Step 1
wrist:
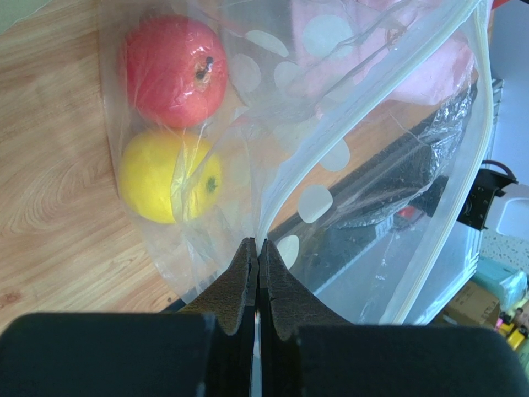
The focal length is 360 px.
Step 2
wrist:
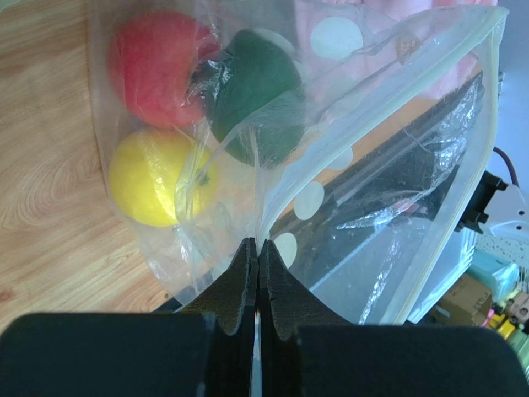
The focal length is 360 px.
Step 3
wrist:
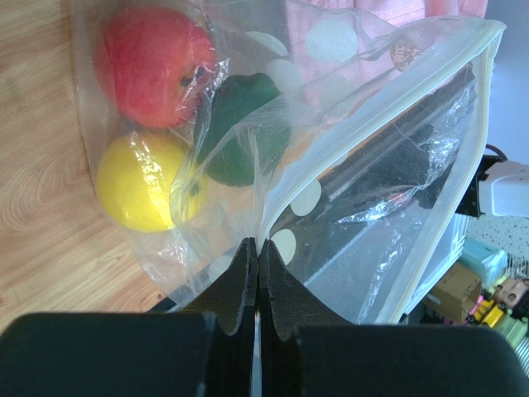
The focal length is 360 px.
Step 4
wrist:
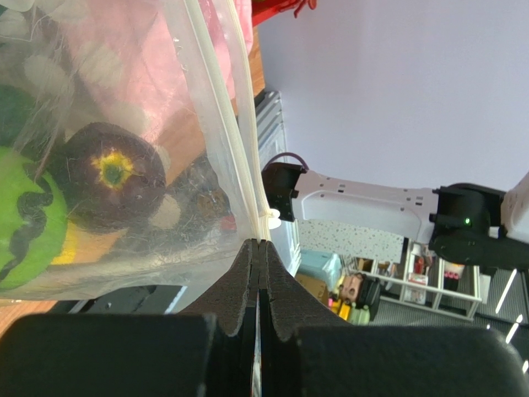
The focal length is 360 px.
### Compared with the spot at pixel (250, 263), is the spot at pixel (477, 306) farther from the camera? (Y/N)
Y

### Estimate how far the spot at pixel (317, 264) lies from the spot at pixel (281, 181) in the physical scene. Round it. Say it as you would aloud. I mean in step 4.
three hundred twenty-six centimetres

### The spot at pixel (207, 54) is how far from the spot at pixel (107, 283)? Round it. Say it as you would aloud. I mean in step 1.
twenty-five centimetres

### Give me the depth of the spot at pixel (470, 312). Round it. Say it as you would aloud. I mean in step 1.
three hundred ten centimetres

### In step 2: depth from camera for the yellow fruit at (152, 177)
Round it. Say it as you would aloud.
twenty-five centimetres

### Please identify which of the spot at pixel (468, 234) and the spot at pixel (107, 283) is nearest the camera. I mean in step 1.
the spot at pixel (107, 283)

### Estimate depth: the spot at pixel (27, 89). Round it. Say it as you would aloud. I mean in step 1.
twenty-five centimetres

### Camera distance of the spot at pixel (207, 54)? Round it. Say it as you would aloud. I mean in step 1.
nineteen centimetres

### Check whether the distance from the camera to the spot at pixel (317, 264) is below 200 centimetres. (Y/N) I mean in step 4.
N

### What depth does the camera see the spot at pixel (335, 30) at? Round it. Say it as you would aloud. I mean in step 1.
twenty centimetres

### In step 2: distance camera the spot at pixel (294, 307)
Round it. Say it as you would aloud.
eight centimetres

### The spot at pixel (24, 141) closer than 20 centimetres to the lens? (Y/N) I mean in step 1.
N

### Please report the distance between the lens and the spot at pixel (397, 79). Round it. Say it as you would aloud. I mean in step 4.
seventy centimetres

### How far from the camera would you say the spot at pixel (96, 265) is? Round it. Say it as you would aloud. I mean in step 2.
thirty-two centimetres

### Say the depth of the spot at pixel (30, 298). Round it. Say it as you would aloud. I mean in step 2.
thirty centimetres

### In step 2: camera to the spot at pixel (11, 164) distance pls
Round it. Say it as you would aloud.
twenty-five centimetres

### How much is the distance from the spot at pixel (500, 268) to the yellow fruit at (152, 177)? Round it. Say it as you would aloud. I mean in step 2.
three hundred fifty-six centimetres

